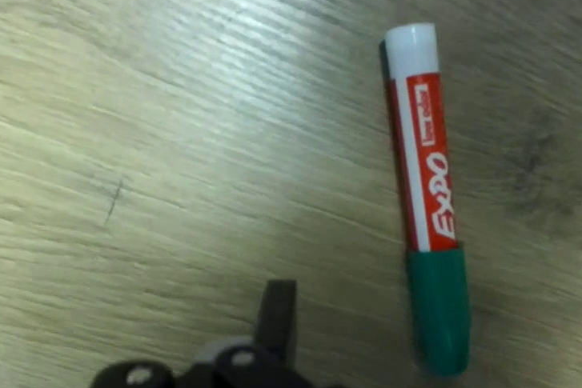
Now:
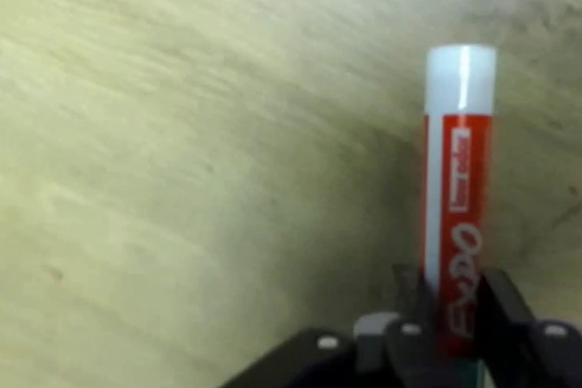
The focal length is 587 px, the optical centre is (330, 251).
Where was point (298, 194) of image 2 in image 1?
out of view
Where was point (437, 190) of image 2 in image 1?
moved
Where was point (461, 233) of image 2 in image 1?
moved
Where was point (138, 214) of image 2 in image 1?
out of view
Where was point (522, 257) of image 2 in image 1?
out of view
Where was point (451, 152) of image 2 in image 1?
moved
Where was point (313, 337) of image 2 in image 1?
on the gripper
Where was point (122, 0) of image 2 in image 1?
[108, 243]
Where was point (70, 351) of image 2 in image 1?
out of view
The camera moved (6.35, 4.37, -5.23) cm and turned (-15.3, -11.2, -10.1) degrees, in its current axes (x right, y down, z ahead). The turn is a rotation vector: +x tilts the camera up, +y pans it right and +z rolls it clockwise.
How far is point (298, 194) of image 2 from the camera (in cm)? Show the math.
In image 1: out of view, so can't triangulate
Depth ≈ 30.1 cm
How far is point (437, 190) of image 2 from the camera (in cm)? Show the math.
In image 1: it moved, so can't triangulate
Depth ≈ 15.5 cm
